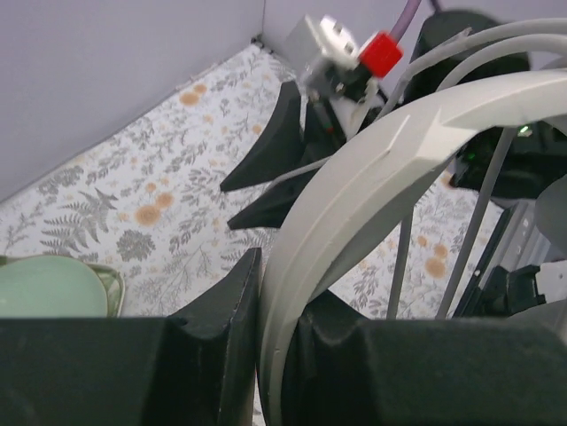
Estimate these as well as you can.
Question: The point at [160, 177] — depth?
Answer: 649 mm

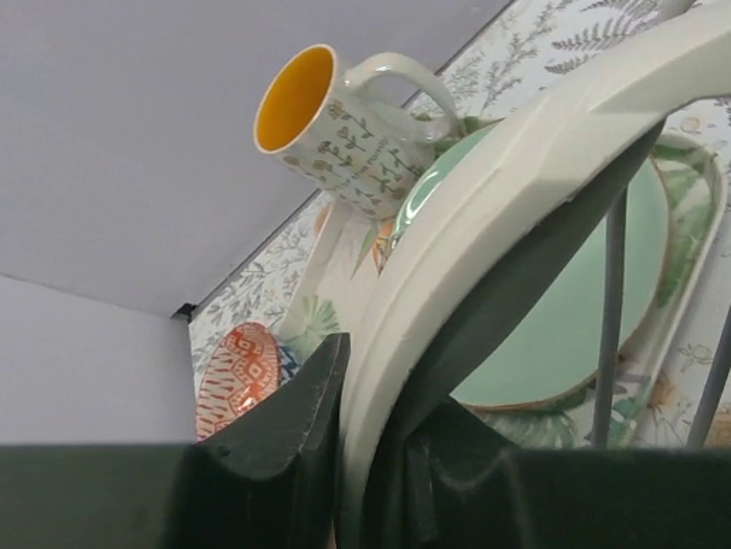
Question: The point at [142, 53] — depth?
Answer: 444 mm

